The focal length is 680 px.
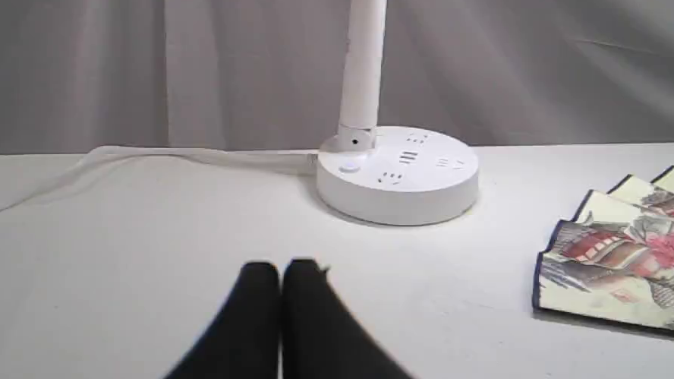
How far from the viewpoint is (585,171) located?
0.665 metres

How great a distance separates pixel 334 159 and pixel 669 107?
3.908 ft

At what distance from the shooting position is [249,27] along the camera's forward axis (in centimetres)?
124.9

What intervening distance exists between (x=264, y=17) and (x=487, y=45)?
0.507 m

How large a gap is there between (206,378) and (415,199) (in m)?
0.494

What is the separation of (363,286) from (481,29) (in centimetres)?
108.6

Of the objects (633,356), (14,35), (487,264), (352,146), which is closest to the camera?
(633,356)

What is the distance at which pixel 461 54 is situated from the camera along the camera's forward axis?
1472 millimetres

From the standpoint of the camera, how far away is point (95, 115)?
1351mm

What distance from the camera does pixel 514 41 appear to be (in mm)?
1482

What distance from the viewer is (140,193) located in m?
0.617

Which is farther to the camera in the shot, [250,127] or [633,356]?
[250,127]

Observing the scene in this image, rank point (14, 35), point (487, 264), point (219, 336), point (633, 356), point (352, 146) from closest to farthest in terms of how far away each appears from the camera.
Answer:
1. point (219, 336)
2. point (633, 356)
3. point (487, 264)
4. point (352, 146)
5. point (14, 35)

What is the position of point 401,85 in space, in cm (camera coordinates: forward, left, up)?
(147.4, -13.7, 22.3)

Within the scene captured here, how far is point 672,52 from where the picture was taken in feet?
4.955

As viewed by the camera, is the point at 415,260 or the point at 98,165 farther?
the point at 98,165

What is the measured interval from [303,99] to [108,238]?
0.800m

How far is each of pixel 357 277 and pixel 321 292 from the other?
0.402 meters

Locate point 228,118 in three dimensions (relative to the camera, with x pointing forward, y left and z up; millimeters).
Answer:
(1314, 210, 139)

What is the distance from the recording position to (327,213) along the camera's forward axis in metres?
0.589

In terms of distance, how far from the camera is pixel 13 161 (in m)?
0.670

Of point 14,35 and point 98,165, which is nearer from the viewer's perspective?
point 98,165

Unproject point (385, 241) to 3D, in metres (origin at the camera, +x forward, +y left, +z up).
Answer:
(0.549, -0.038, -0.040)
